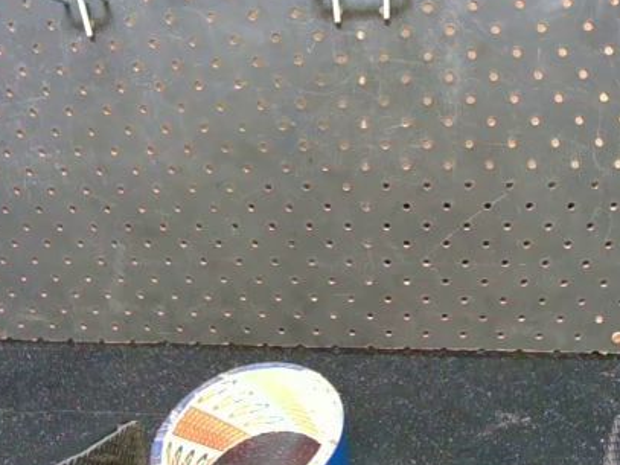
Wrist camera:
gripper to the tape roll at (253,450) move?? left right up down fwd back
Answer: Head 7.4cm left, 15.4cm down and 13.2cm forward.
